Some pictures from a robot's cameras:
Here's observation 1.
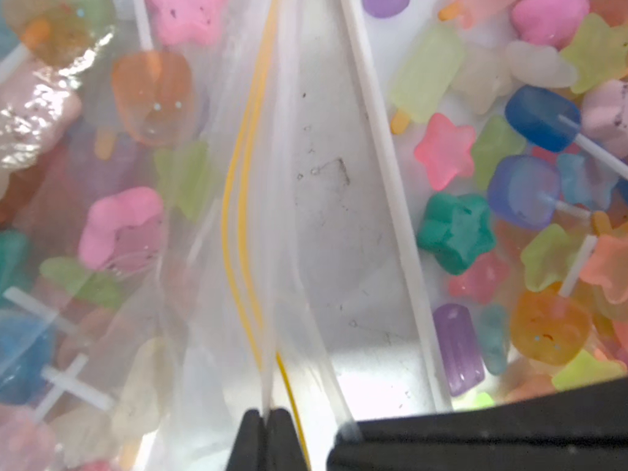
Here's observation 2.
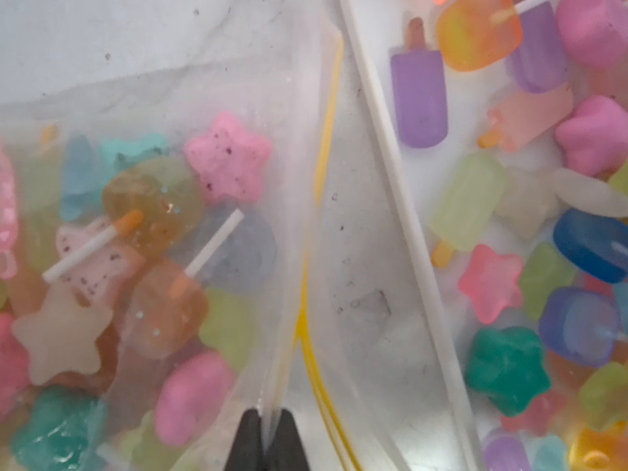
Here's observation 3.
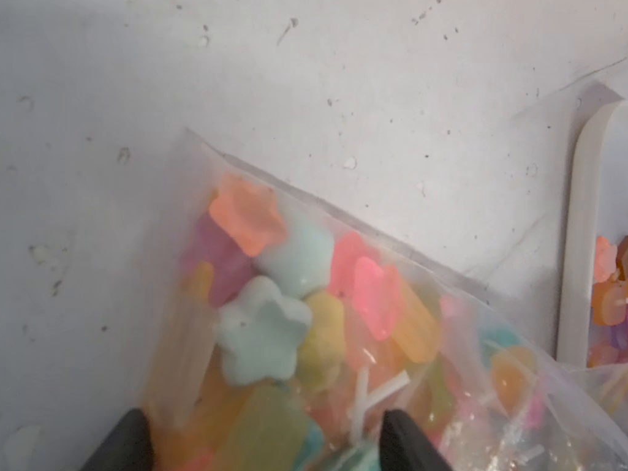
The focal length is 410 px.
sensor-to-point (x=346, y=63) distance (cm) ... 12.2
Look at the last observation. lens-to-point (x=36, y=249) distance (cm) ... 7.9
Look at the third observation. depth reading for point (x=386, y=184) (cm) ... 13.6
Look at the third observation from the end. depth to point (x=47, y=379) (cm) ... 10.2
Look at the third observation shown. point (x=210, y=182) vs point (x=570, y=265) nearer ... point (x=210, y=182)
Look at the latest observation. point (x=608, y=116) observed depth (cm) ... 20.6
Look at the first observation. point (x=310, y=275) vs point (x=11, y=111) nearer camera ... point (x=11, y=111)
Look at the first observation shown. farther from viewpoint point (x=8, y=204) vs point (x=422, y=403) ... point (x=422, y=403)
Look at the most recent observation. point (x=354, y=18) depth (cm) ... 12.2
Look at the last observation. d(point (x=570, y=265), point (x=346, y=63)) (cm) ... 15.6
